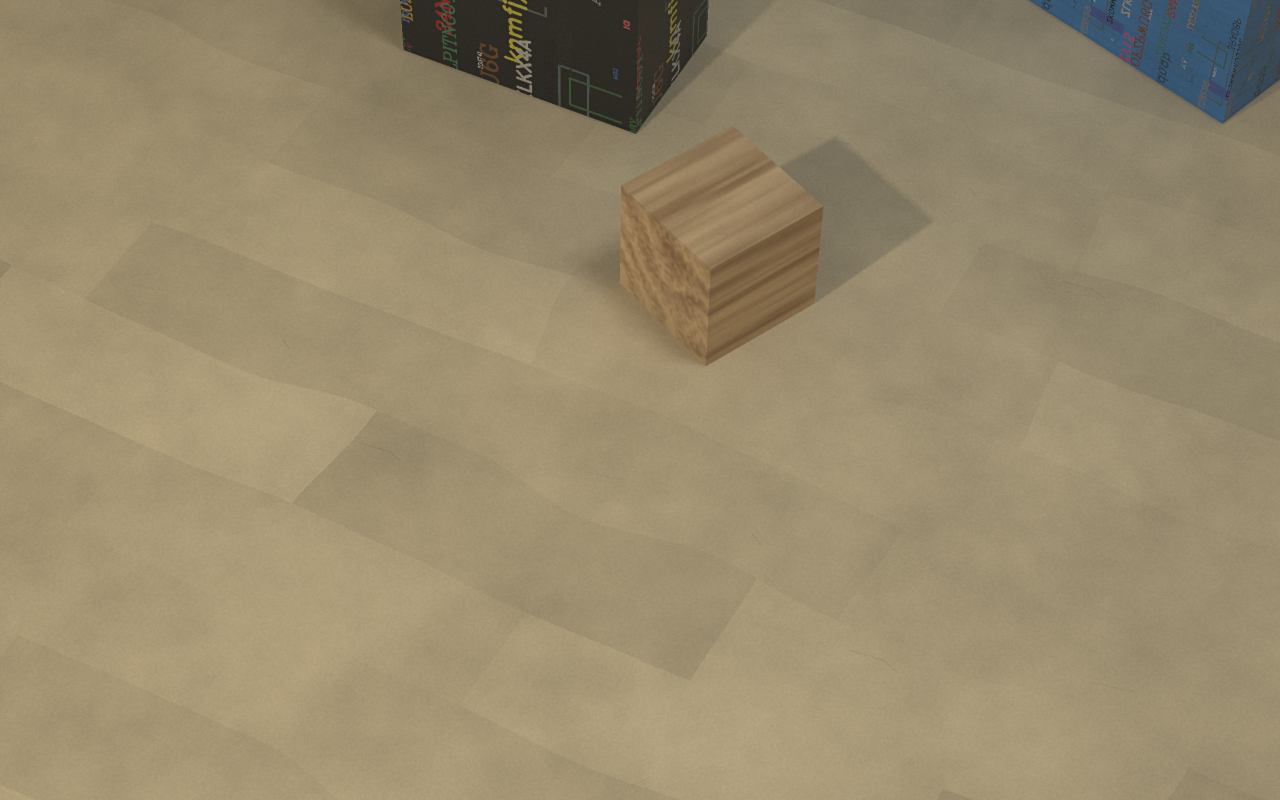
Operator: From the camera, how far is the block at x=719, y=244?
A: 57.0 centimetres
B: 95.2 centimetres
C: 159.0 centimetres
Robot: B
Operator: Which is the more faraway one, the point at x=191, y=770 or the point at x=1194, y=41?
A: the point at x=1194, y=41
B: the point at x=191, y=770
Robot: A
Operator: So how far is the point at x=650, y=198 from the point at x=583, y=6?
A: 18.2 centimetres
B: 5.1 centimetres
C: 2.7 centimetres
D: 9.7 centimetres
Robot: D
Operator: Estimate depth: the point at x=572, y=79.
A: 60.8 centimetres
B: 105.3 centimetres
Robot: B
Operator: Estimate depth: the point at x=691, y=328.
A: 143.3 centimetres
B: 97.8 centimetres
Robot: B
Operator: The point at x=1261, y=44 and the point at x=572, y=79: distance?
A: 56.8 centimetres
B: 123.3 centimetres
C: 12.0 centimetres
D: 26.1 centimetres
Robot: D
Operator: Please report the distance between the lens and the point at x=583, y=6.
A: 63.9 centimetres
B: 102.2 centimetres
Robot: B
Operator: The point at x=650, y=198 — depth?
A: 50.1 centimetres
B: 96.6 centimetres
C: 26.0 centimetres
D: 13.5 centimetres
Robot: B
